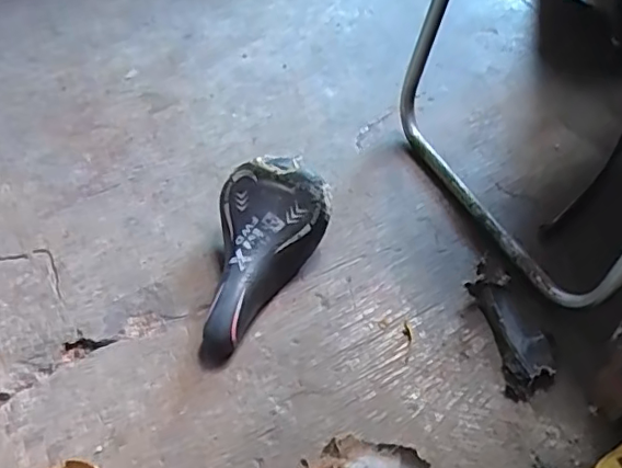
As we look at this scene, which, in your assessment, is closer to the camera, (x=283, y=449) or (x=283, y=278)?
(x=283, y=449)

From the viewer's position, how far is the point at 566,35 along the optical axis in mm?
1108

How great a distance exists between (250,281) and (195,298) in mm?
80

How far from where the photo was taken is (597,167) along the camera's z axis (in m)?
0.86

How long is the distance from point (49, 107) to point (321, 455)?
0.75 m

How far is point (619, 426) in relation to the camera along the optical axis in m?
0.59

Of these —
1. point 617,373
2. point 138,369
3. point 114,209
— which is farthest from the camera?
point 114,209

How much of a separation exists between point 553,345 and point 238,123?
55.1cm

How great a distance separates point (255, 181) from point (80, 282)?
0.24 m

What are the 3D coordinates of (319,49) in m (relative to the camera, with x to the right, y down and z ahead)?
(0.015, -0.331, 1.118)

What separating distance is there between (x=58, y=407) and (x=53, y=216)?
11.01 inches

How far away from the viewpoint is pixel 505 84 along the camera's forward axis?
103.5 cm

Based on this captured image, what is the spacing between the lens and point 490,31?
1.16 m

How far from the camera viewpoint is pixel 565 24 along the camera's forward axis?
1.13 meters

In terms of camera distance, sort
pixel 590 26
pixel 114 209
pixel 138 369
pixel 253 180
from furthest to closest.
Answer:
pixel 590 26 > pixel 114 209 > pixel 253 180 > pixel 138 369

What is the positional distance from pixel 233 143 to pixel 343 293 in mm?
321

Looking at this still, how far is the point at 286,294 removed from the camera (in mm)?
726

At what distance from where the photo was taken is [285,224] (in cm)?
71.7

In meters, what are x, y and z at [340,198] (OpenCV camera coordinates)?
(0.038, -0.046, 0.825)

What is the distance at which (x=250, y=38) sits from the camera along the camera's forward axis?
114.0 cm

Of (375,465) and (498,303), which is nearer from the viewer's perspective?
(375,465)

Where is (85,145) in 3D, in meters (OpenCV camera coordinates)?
(-0.327, -0.129, 0.906)
